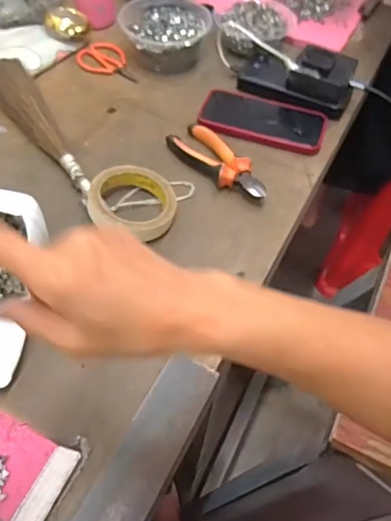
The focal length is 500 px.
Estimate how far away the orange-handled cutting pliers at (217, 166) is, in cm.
62.4
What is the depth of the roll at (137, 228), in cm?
56.6
